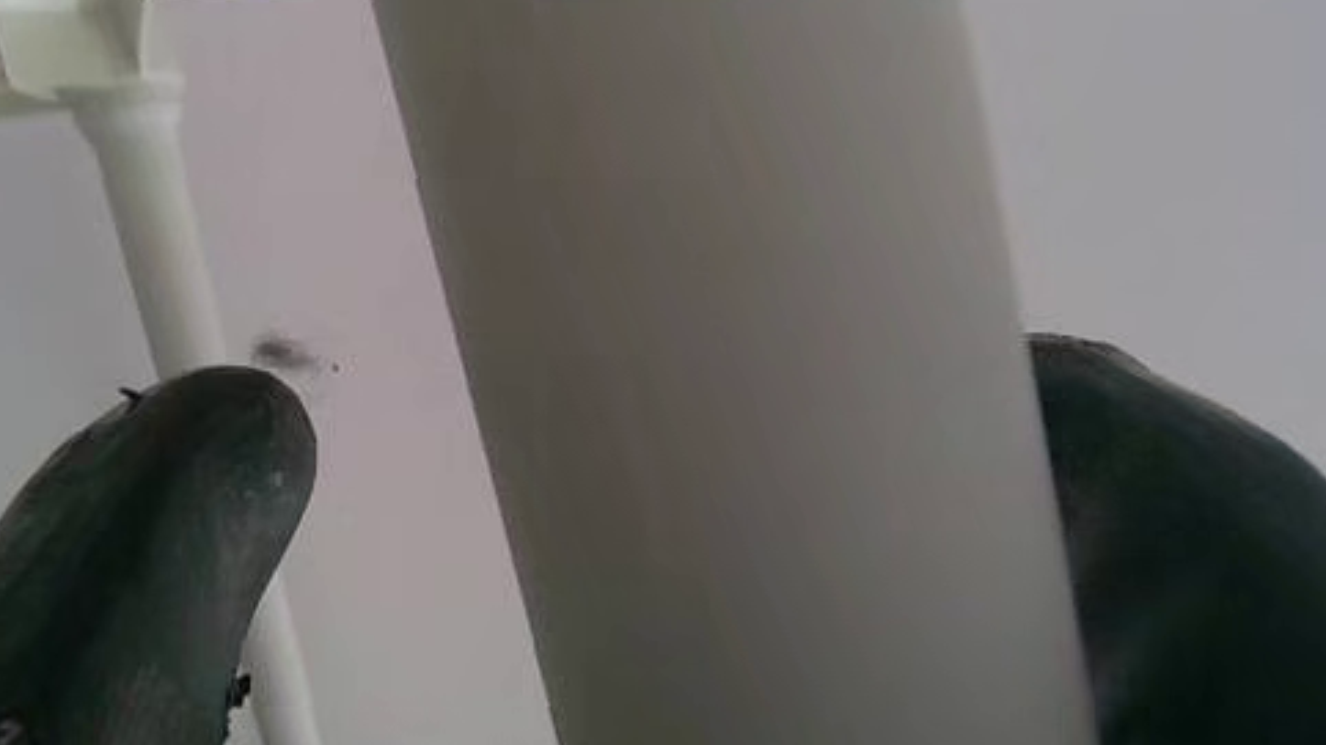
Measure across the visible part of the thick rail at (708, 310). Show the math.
Real size ≈ 3.5 cm
Edges: (464, 358), (1007, 253)
Size in the image = √((1007 − 464)² + (358 − 253)²) = 553 px
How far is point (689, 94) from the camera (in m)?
0.061
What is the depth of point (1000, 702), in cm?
6.4
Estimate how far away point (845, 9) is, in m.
0.063
